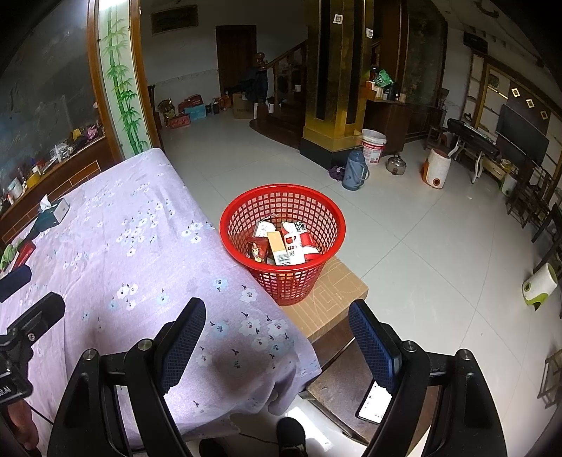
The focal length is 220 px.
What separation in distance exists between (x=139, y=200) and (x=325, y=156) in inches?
73.79

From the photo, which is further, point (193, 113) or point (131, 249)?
point (193, 113)

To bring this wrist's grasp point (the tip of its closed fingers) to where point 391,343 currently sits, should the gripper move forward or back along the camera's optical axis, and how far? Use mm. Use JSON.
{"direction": "back", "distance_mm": 57}

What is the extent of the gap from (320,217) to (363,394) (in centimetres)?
43.9

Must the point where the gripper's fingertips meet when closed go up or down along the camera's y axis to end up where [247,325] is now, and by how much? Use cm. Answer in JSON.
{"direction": "down", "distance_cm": 6.6}

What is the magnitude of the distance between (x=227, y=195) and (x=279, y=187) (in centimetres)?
143.2

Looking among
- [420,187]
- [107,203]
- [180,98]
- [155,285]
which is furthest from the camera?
[180,98]

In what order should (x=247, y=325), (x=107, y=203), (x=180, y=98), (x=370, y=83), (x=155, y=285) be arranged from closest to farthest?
1. (x=247, y=325)
2. (x=155, y=285)
3. (x=107, y=203)
4. (x=370, y=83)
5. (x=180, y=98)

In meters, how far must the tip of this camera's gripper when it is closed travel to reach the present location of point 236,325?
0.148

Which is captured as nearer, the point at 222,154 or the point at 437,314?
the point at 437,314

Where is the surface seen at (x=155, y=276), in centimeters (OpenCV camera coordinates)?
(-19.9, 5.5, 31.1)

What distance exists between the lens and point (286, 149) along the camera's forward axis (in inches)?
93.60

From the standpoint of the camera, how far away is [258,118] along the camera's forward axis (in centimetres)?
300.6

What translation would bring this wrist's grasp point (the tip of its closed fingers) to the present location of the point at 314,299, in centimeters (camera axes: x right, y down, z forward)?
(7.9, 8.6, 32.1)

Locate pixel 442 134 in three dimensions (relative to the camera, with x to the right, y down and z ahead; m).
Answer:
(2.822, -1.852, 2.525)

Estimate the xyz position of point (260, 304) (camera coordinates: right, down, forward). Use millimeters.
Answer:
(-21, 82, 274)

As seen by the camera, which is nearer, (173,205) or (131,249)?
(131,249)

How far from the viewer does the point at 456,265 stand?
120.3cm

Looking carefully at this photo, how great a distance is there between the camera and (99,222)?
42.2cm

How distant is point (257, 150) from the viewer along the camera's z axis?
7.746 ft

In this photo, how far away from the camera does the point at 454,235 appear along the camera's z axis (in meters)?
1.413

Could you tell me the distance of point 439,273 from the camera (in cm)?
116.6

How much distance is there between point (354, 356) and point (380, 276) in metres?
0.838

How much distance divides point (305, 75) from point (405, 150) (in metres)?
1.900

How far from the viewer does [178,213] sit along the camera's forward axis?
412 millimetres

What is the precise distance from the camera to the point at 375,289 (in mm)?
1127

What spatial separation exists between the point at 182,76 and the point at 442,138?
524.7cm
